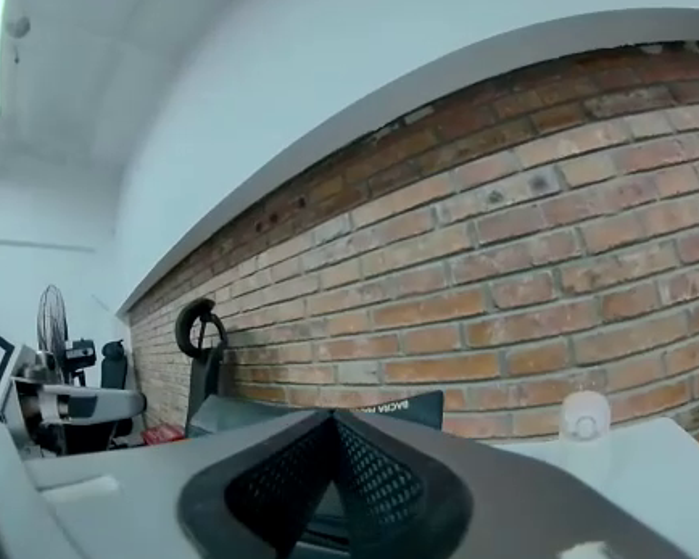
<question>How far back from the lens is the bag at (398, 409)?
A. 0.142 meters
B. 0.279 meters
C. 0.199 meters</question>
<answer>C</answer>
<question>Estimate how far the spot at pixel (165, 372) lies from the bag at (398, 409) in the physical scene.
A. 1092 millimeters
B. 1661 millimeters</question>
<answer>B</answer>
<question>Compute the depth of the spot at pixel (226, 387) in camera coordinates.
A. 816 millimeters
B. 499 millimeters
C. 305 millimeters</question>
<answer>A</answer>
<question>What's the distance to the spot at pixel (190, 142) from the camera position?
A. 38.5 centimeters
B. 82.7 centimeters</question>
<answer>B</answer>
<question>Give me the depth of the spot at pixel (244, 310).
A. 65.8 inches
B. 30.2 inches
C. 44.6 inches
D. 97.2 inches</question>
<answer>B</answer>
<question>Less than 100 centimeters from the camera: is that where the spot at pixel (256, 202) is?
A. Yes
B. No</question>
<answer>A</answer>
